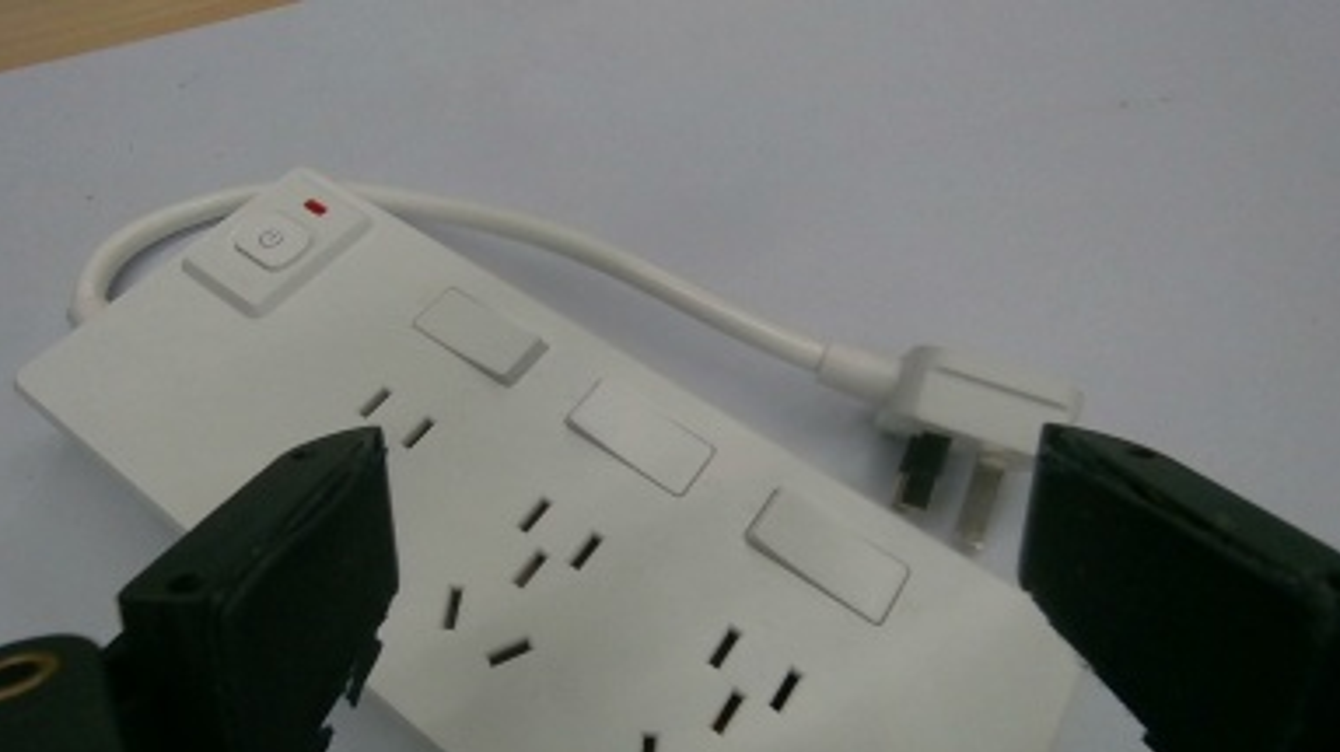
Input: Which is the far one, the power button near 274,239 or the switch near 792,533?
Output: power button
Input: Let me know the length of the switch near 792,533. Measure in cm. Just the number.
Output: 2.9
